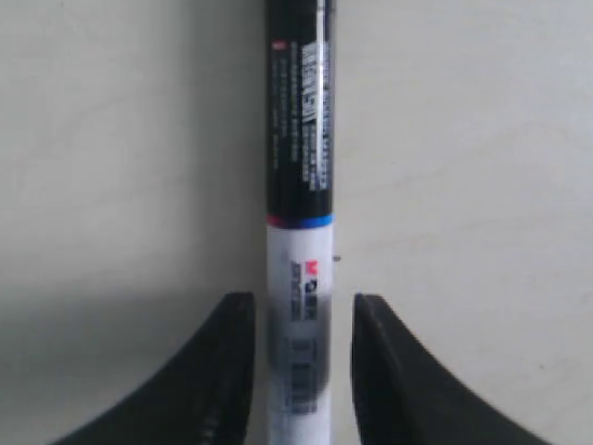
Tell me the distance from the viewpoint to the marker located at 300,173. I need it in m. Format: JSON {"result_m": 0.112}
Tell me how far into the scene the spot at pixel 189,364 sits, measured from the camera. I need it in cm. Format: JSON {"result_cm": 8.6}
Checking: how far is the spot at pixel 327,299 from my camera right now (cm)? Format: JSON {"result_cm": 12.2}
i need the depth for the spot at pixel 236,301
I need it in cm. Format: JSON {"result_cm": 11.0}
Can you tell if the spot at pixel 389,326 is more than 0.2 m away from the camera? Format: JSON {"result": false}
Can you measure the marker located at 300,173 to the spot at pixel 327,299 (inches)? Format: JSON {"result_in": 1.2}
